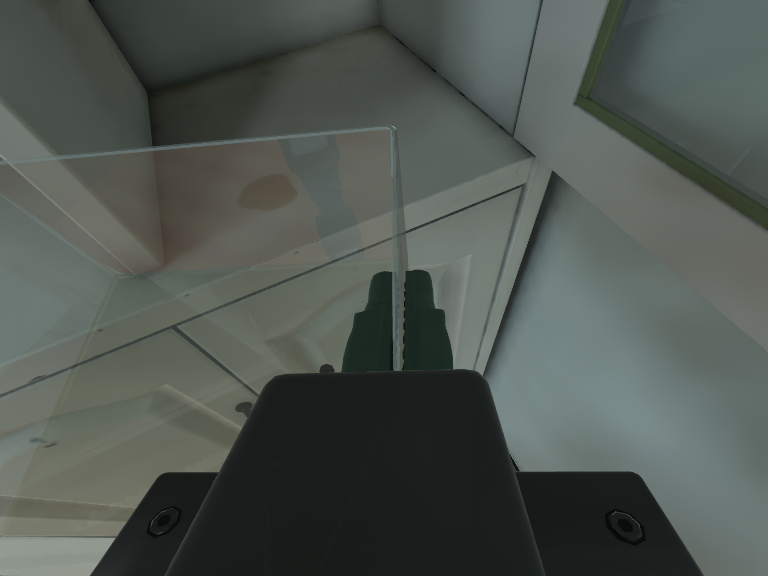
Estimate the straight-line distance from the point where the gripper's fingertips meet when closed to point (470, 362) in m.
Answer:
0.66

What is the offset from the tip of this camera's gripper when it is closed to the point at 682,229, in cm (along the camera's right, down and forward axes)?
(19.5, -3.9, 7.9)

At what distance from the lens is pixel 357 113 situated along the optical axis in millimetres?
438

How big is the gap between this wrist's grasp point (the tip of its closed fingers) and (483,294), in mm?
414

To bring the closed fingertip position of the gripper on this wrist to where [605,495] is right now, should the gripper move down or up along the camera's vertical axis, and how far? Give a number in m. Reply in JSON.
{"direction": "down", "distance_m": 0.031}

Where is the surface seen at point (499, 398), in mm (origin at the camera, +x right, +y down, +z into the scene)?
(291, 279, 914)

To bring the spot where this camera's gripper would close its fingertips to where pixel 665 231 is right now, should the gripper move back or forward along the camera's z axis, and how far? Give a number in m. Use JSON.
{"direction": "forward", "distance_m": 0.091}

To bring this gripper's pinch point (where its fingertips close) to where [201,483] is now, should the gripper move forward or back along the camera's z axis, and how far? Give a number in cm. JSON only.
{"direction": "back", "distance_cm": 10.7}

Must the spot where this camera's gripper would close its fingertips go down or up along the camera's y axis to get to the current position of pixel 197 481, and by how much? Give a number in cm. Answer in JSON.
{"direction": "down", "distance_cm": 3.3}

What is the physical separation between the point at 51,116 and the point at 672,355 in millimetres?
563

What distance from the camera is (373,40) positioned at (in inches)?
21.52

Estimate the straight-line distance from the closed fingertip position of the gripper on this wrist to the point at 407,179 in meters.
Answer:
0.22

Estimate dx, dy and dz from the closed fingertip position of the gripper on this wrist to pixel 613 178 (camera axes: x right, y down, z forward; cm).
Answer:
(17.0, -8.5, 11.3)

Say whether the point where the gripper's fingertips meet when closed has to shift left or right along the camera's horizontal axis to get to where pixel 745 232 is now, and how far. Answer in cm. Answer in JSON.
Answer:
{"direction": "right", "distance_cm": 20.4}

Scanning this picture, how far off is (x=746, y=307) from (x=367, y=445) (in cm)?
29.9

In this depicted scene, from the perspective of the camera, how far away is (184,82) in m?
0.53

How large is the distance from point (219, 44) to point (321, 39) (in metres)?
0.15

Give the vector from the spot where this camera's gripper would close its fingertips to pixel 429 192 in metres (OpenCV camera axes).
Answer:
(0.035, -0.091, 0.179)

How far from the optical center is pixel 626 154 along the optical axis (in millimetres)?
264

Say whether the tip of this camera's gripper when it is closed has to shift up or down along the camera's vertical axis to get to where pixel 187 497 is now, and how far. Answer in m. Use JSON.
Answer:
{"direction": "down", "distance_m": 0.035}
